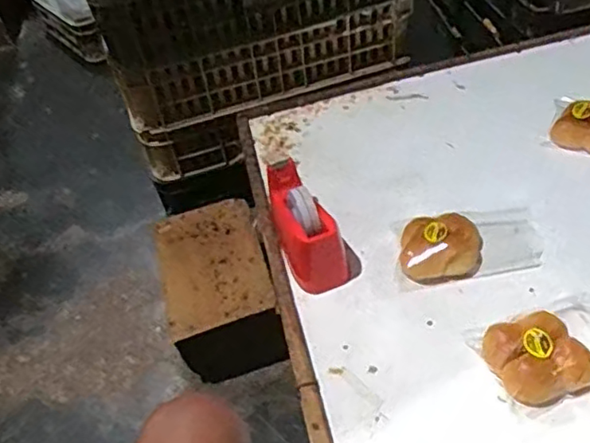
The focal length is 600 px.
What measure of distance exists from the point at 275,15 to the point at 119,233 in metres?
0.603

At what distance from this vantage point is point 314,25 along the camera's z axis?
110.7cm

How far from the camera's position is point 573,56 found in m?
1.098

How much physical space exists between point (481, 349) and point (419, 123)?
47.4cm

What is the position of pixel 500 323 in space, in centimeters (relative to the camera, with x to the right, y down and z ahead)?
(25.3, 12.5, 72.8)

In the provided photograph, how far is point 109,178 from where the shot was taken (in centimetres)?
146.4

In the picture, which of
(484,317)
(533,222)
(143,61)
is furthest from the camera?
(143,61)

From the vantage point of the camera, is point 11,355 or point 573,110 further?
point 11,355

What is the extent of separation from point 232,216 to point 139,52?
0.327 metres

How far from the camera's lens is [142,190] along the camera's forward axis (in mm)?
1393

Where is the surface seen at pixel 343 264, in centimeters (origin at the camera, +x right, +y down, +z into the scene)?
(6.8, 6.0, 84.1)

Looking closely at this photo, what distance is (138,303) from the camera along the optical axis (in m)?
1.199

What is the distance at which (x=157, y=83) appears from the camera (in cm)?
108.0

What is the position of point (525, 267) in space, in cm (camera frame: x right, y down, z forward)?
(31.8, 6.3, 81.7)

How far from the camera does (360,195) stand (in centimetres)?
95.5

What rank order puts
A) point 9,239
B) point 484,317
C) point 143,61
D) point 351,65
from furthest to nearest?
point 9,239 → point 351,65 → point 143,61 → point 484,317

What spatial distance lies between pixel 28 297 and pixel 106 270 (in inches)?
6.23

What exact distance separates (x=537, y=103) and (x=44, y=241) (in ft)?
3.495

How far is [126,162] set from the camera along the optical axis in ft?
4.818

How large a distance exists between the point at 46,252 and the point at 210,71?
58.3 centimetres

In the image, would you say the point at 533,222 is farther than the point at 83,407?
No

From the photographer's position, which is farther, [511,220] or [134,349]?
[134,349]

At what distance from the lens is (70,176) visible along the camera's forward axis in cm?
149.0
